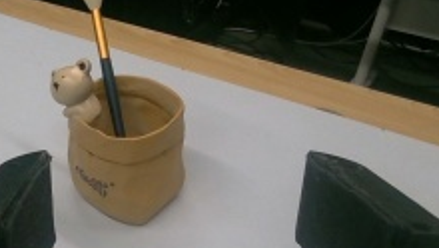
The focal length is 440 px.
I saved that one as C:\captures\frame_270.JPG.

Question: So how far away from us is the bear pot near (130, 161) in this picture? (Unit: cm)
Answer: about 25.6 cm

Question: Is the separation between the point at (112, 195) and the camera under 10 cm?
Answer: no

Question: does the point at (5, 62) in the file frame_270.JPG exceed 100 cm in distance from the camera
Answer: no

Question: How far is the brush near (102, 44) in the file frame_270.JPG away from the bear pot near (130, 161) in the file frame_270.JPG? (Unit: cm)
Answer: about 8.9 cm

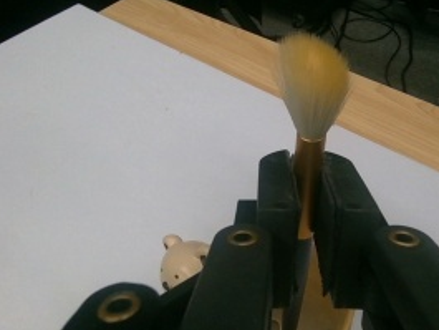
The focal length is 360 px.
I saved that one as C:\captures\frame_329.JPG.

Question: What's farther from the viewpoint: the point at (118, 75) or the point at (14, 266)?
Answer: the point at (118, 75)

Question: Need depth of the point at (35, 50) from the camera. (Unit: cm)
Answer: about 46.0 cm

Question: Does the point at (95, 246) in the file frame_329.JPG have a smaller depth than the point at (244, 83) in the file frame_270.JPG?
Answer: yes

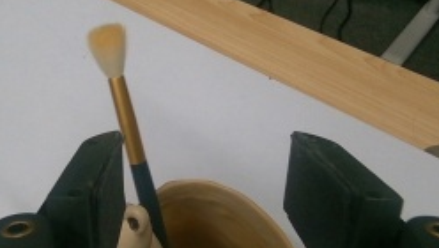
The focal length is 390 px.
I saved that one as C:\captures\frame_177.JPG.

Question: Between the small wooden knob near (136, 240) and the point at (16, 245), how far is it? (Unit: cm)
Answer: about 6.3 cm

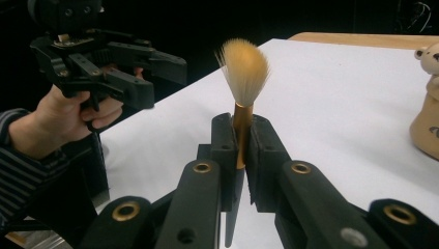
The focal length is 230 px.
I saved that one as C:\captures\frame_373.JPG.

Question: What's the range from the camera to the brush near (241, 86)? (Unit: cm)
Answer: about 8.7 cm

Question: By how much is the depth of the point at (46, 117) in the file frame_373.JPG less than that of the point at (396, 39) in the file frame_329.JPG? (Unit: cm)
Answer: 127.6 cm

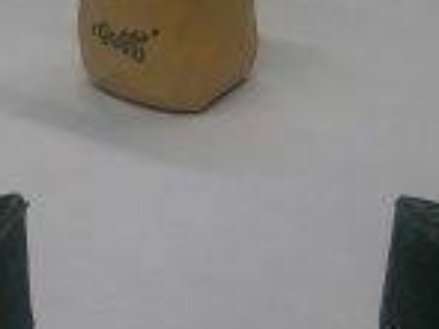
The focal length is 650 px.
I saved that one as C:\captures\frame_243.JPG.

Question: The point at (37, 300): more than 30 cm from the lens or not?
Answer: no

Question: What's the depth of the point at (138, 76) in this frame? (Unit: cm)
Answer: about 28.6 cm

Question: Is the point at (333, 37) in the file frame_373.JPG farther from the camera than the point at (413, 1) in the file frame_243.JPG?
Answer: yes

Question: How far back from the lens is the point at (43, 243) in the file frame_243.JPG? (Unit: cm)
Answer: about 22.2 cm

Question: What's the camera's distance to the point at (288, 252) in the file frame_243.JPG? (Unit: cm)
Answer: about 21.9 cm

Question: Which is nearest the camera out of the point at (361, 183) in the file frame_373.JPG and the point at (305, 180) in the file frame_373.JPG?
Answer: the point at (305, 180) in the file frame_373.JPG

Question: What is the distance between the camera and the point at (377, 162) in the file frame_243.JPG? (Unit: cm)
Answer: about 26.5 cm

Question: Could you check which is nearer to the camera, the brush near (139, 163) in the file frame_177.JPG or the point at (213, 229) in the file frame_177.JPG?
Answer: the brush near (139, 163) in the file frame_177.JPG

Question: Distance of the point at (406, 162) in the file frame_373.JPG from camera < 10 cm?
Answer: no

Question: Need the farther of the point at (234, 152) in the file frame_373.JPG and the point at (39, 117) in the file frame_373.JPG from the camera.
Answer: the point at (39, 117) in the file frame_373.JPG

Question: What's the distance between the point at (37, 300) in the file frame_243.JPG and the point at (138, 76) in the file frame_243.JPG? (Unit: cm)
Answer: about 12.1 cm

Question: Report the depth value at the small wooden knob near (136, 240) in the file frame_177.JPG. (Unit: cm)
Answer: about 12.0 cm

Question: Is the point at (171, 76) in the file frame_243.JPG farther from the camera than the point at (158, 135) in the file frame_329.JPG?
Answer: no

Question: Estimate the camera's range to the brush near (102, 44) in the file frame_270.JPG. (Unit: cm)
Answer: about 29.4 cm

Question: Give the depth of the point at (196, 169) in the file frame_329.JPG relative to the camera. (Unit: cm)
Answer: about 31.1 cm

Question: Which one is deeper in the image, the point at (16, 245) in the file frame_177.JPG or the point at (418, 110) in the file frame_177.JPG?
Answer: the point at (418, 110) in the file frame_177.JPG

